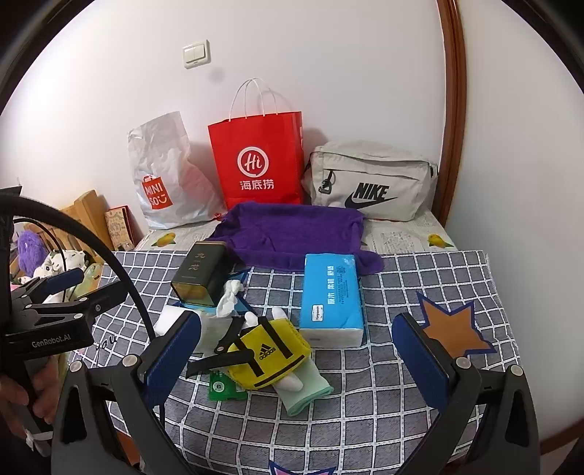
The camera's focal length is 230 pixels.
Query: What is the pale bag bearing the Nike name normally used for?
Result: Carrying personal belongings.
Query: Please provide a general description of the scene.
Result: Several bags are arranged near a pale wall, behind a surface covered with a dark checked cloth. On the cloth are a purple fabric, a dark box, a blue and white box, and a cluster of smaller items that includes a yellow and black object. Parts of dark equipment are visible along the left side and the bottom of the view.
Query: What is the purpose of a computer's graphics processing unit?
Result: It performs many calculations in parallel, chiefly to render images and video.
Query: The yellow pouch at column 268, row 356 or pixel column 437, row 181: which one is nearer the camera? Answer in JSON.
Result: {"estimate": "yellow pouch at column 268, row 356"}
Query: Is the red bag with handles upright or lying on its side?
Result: The red bag is upright.
